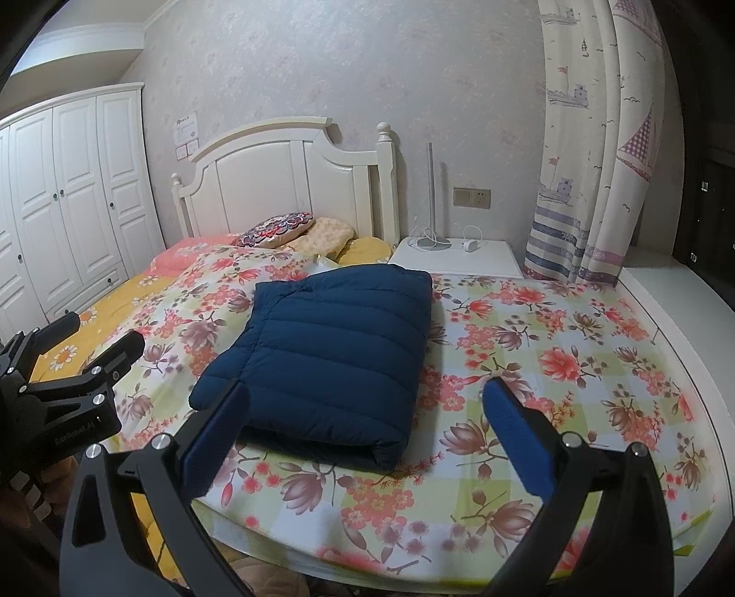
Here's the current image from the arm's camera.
Of the navy quilted puffer jacket at [331, 349] and the spot at [294, 84], the one with the larger depth is the spot at [294, 84].
The spot at [455, 296] and the floral bedspread at [551, 358] differ in depth, and the closer of them is the floral bedspread at [551, 358].
Looking through the camera, the spot at [318, 497] is about 24 cm away.
The spot at [560, 219] lies at roughly 80 cm from the camera.
